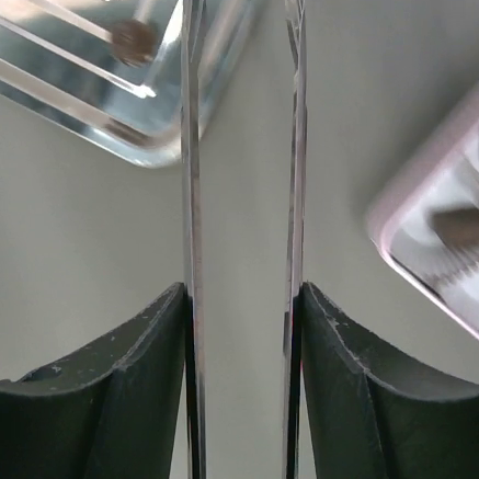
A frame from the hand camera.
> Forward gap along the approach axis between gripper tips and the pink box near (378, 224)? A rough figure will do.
9 cm
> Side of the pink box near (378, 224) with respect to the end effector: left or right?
Right
